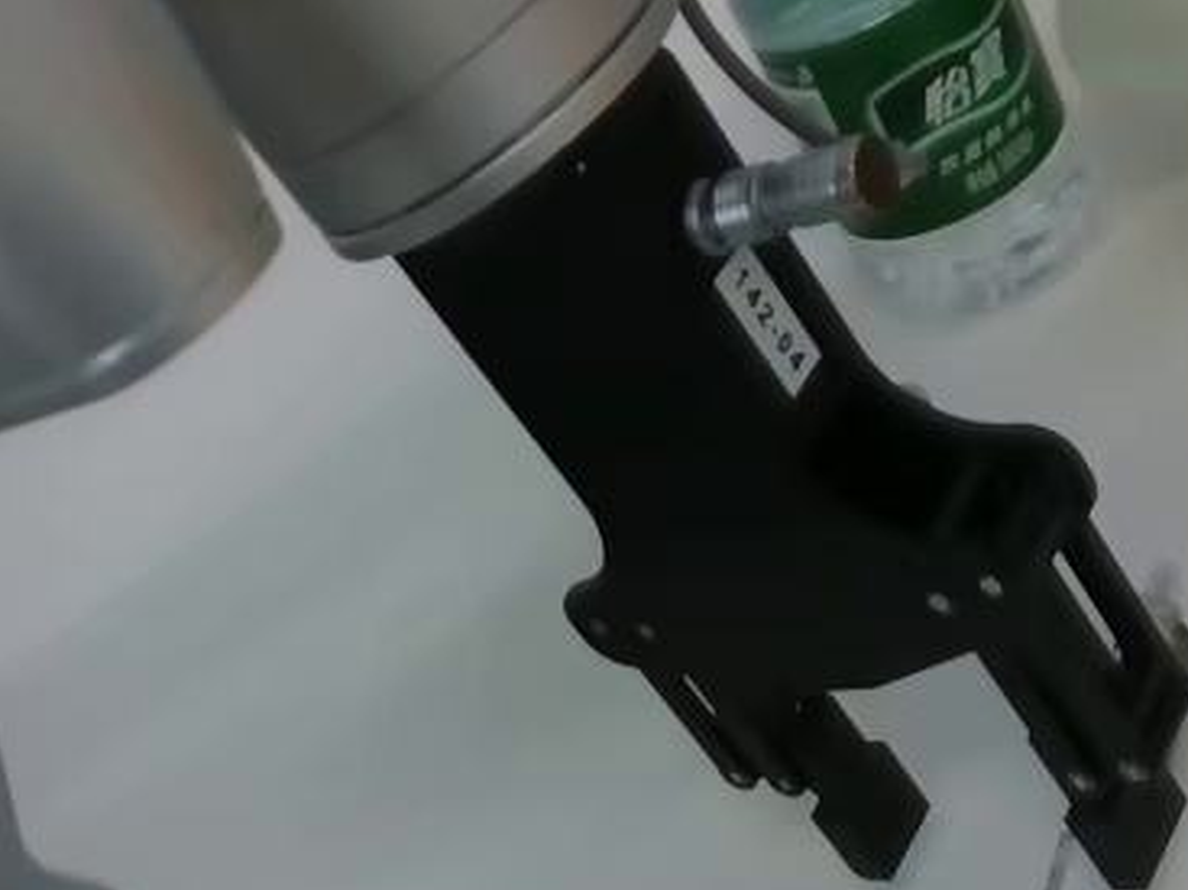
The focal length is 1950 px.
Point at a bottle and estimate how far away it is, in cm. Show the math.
Position in the image: (911, 43)
Edge pixels: (844, 131), (1037, 40)
Apparent span = √((1037 - 844)² + (131 - 40)²) = 213 px
Actual span ≈ 4.8 cm
Distance = focal length · actual span / apparent span = 1950 · 4.8 / 213 = 43.9 cm
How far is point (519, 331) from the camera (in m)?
0.250
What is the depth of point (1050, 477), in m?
0.264
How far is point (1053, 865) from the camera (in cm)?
34.2
